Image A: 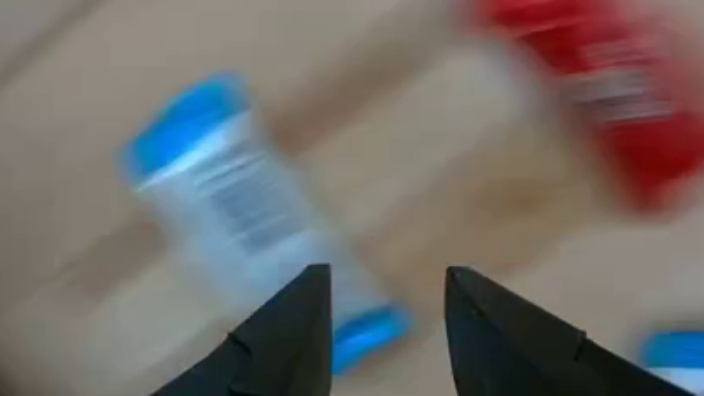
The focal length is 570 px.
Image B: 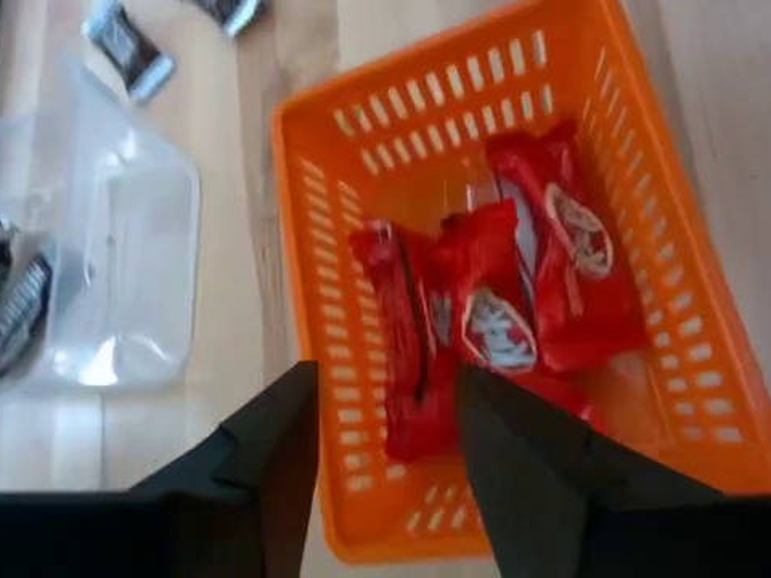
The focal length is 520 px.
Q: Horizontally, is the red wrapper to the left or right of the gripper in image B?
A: Right.
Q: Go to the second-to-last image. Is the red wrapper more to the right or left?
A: Right.
